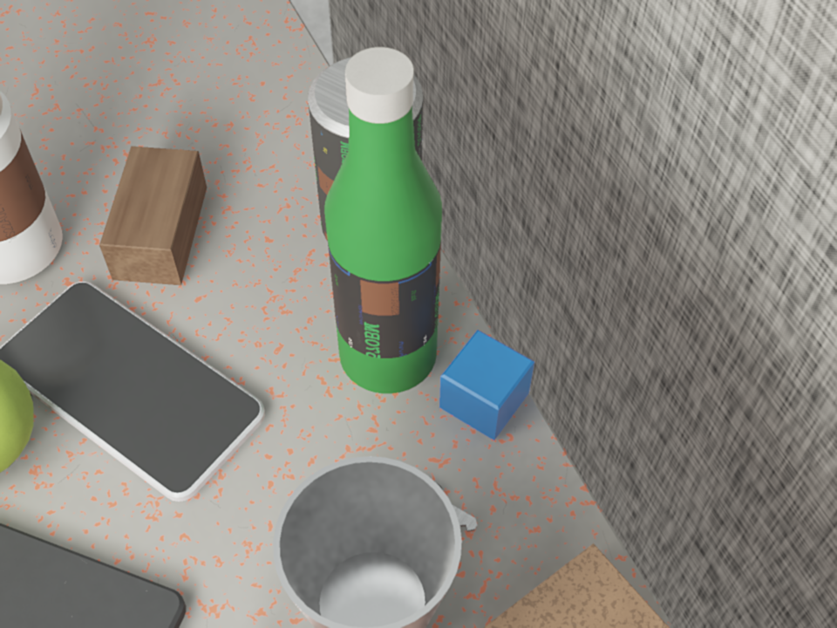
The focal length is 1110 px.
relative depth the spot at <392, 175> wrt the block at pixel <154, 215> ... -167 millimetres
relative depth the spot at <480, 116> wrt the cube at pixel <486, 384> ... 675 millimetres
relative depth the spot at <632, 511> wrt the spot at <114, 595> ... 723 millimetres
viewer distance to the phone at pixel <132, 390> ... 652 millimetres
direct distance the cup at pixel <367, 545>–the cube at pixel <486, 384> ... 110 millimetres
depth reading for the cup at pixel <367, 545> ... 596 millimetres
